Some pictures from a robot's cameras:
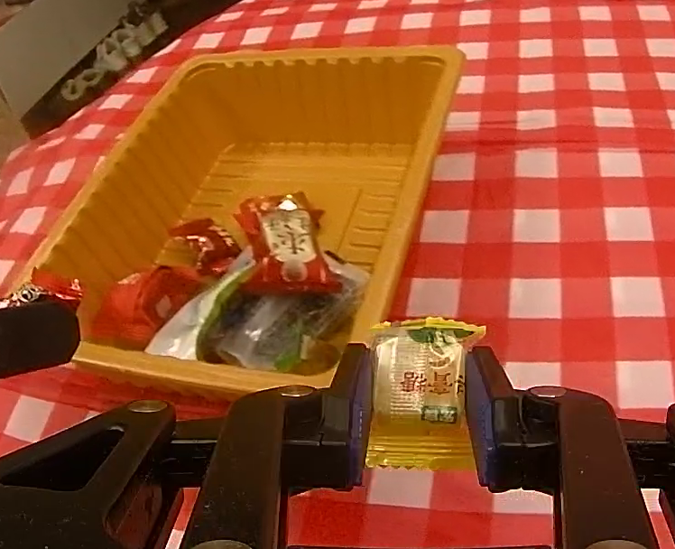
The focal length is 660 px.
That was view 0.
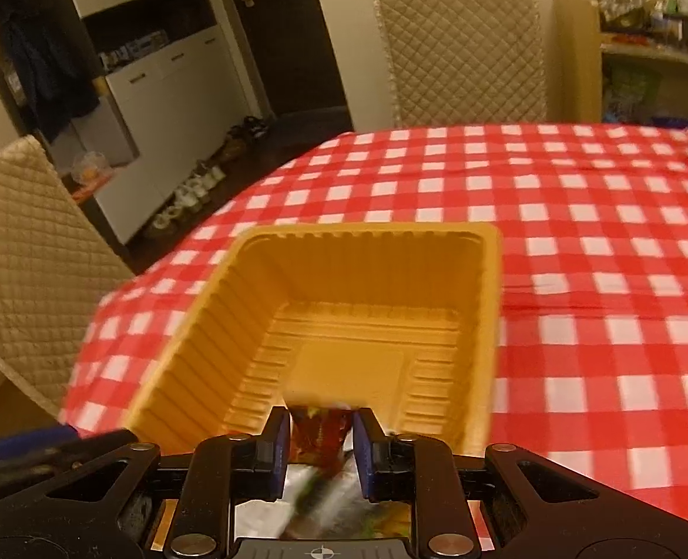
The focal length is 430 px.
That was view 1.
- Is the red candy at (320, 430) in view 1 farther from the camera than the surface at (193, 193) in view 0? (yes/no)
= no
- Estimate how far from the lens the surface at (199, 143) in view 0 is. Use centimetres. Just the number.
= 49
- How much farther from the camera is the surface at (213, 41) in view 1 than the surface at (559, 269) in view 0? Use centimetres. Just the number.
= 229
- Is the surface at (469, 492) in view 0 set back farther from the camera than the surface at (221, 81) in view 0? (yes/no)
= no
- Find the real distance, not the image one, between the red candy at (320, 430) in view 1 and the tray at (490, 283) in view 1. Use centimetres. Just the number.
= 18
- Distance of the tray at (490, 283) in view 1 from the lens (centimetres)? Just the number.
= 27
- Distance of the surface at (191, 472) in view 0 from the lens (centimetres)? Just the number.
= 9
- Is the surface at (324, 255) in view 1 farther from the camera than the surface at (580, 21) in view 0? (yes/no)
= no
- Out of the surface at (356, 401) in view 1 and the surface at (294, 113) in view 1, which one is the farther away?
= surface at (294, 113) in view 1
